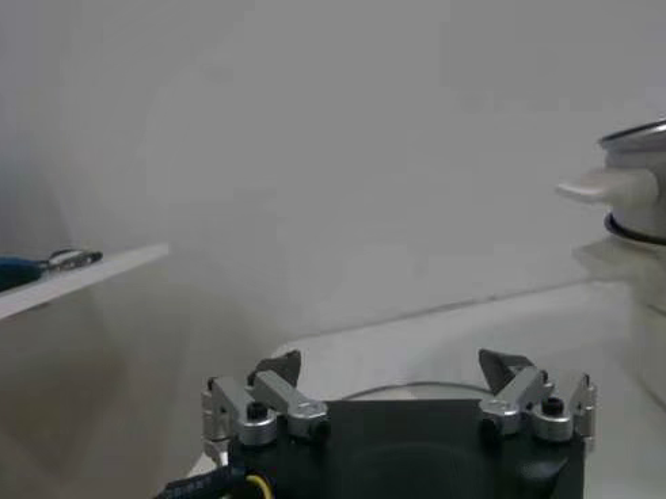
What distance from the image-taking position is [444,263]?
2.277 ft

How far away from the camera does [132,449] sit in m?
0.88

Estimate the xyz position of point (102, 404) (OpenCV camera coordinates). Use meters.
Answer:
(-0.437, 0.296, 0.874)

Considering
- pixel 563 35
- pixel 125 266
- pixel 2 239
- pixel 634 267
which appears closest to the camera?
pixel 634 267

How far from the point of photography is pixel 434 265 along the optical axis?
0.70 m

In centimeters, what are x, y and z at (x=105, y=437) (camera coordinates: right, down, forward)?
(-44.0, 36.4, 88.8)

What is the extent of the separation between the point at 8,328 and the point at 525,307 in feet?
3.03

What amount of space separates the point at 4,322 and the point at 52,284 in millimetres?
561

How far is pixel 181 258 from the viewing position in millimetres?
778

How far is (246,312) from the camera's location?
2.546ft

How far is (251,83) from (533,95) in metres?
0.42

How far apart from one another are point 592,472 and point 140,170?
2.415 ft

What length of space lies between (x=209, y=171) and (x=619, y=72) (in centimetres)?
62.1

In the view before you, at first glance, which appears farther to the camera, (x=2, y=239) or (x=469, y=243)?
(x=2, y=239)

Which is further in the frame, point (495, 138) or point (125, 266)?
point (495, 138)

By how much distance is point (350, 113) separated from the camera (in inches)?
26.56

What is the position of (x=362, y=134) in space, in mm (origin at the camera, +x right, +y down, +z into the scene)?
(46, -172, 677)

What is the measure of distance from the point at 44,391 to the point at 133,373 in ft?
0.66

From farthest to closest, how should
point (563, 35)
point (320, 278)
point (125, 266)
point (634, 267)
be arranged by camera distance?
point (320, 278) → point (563, 35) → point (125, 266) → point (634, 267)

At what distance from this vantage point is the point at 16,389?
0.91 metres

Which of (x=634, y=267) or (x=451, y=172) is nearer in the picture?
(x=634, y=267)

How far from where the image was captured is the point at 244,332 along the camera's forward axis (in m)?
0.79

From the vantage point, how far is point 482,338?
0.56 metres
